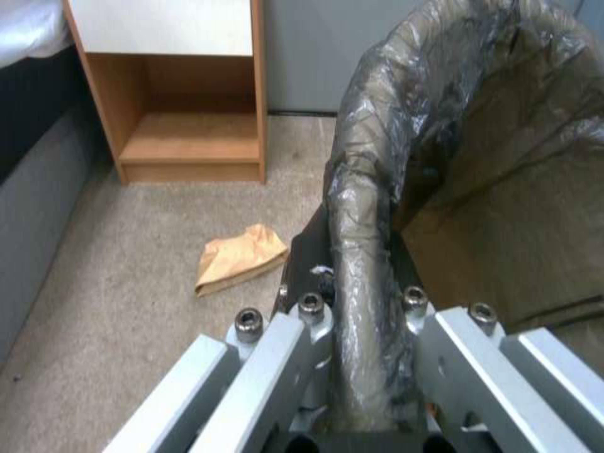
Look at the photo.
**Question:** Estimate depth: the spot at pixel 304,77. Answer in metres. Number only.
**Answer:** 1.006

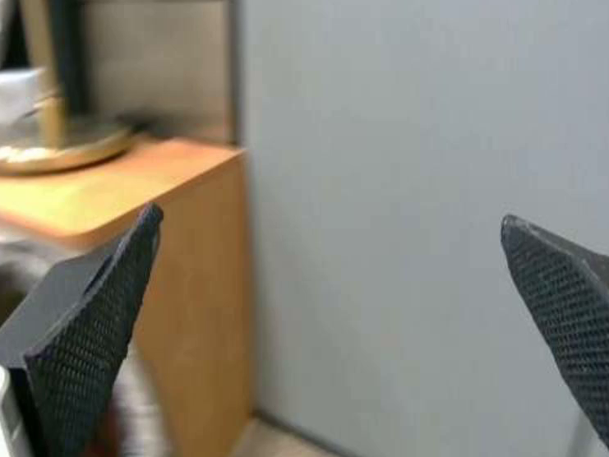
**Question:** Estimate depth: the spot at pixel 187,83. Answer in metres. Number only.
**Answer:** 0.667

